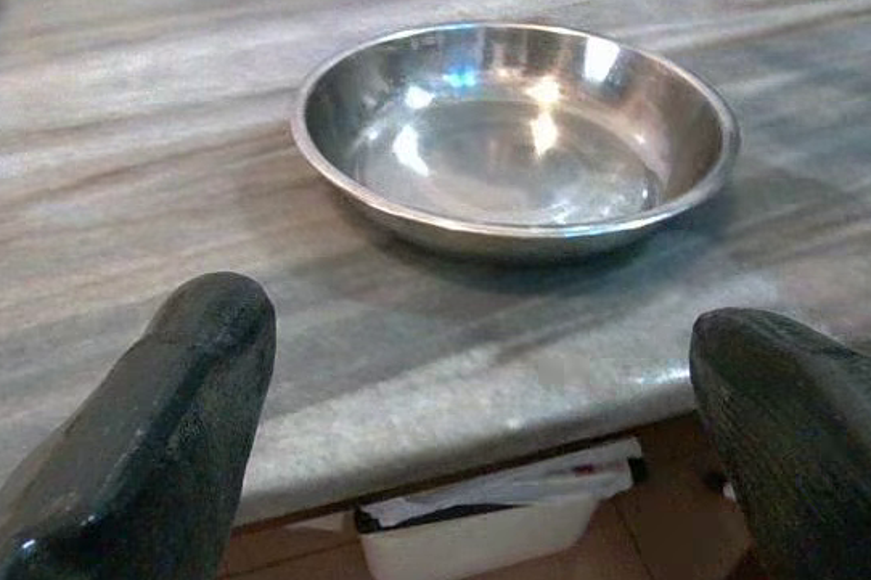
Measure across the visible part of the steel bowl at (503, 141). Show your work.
Physical size: about 15.0 cm
Endpoints: (292, 131), (735, 153)
Size in the image = sqrt((735 - 292)^2 + (153 - 131)^2) = 444 px
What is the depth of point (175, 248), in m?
0.212
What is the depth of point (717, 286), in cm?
20.2
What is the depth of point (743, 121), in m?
0.275
